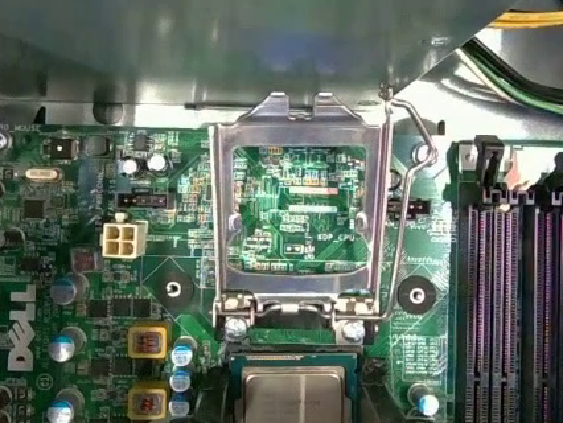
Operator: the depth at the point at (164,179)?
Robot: 160 millimetres
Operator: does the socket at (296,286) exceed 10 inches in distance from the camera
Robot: No
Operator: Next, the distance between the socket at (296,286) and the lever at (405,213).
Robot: 39 millimetres
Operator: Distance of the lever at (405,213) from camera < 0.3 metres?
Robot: Yes
